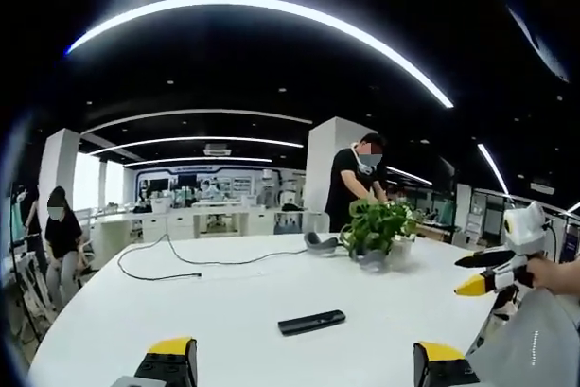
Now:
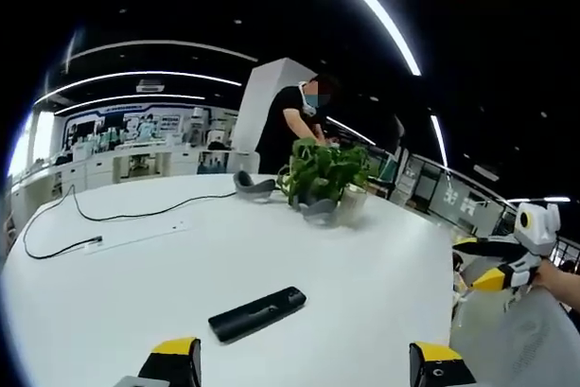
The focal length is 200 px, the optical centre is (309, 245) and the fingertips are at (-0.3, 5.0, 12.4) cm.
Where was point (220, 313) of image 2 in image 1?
[286, 320]
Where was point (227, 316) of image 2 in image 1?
[290, 322]
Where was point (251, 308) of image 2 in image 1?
[307, 319]
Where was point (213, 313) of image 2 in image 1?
[281, 319]
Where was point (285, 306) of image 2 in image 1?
[330, 320]
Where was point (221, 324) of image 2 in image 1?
[285, 325]
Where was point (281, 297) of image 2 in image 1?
[328, 315]
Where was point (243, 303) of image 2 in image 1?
[302, 316]
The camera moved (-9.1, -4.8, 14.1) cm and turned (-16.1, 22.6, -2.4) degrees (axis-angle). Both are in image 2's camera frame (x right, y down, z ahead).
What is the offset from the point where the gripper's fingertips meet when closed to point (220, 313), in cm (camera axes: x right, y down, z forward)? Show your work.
Same point in image 1: (286, 320)
Lens distortion: large, but it mostly cancels out here
Without the rotation = (286, 320) rotated by (16.1, -22.6, 2.4) degrees = (199, 263)
Parallax in y = 263 − 313 = -50 px
Pixels from centre = 263 − 245 = 18 px
Depth = (focal length × move down − pixels from centre × move ahead) ÷ parallax = (200 × (-4.8) − 18 × 14.1) ÷ (-50) = (-960 − 253.8) ÷ (-50) = -1213.8 ÷ (-50) = 24.3 cm
Right of the camera ≈ -12.0 cm
Down from the camera ≈ 9.2 cm
From the fingertips = (right, down, depth) − fingertips = (-12.0, 9.2, 24.3) − (-0.3, 5.0, 12.4) = (-11.7, 4.2, 11.9) cm
Would closing now pinch that exact spot? no
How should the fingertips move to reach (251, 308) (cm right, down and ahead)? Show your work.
Same point in image 1: (307, 319)
Lens distortion: small
Without the rotation = (307, 319) rotated by (16.1, -22.6, 2.4) degrees = (224, 261)
Parallax in y = 261 − 308 = -47 px
Pixels from centre = 261 − 245 = 16 px
Depth = (focal length × move down − pixels from centre × move ahead) ÷ parallax = (200 × (-4.8) − 16 × 14.1) ÷ (-47) = (-960 − 225.6) ÷ (-47) = -1185.6 ÷ (-47) = 25.2 cm
Right of the camera ≈ -7.9 cm
Down from the camera ≈ 8.4 cm
From the fingertips = (right, down, depth) − fingertips = (-7.9, 8.4, 25.2) − (-0.3, 5.0, 12.4) = (-7.6, 3.4, 12.8) cm
Would closing now pinch that exact spot? no
